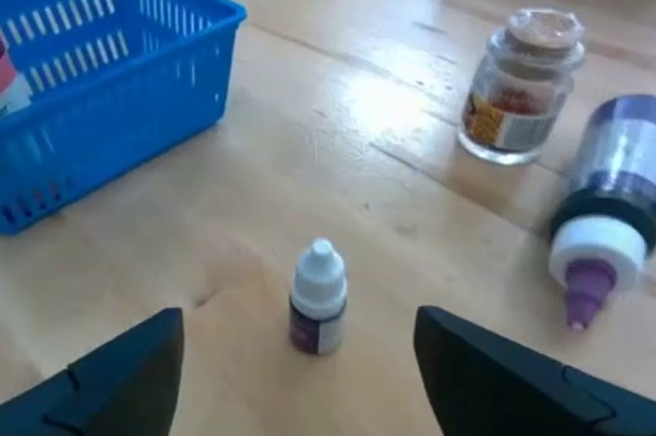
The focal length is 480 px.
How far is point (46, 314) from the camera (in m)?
0.185
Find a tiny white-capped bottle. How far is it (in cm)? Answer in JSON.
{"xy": [316, 296], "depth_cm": 14.6}
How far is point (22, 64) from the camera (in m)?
0.259
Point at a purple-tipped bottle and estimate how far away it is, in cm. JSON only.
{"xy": [609, 195], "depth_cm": 16.8}
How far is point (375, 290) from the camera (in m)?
0.186
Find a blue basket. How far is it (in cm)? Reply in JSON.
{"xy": [112, 97], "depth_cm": 19.7}
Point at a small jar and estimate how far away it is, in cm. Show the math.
Pixel: (519, 86)
Edge pixels: (478, 67), (565, 101)
Apparent size = sqrt((565 - 478)^2 + (101 - 67)^2) = 93 px
True size ≈ 3.9 cm
Distance from the camera = focal length * true size / apparent size = 480 * 3.9 / 93 = 20.1 cm
